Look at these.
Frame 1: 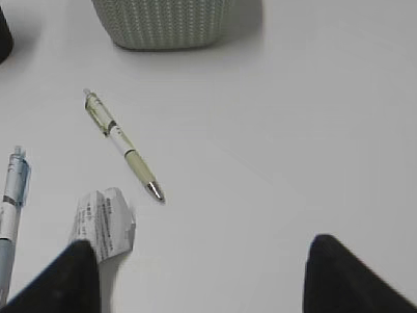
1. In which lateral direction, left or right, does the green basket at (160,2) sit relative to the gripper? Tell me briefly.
Confirmed: left.
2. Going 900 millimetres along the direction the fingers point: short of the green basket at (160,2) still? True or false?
false
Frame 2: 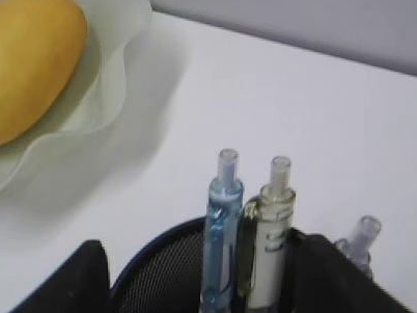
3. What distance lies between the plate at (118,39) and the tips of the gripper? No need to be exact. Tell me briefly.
My estimate: 218 millimetres.
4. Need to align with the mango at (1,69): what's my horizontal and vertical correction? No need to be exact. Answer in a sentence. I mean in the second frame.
Slide 106 millimetres to the left and 8 millimetres up.
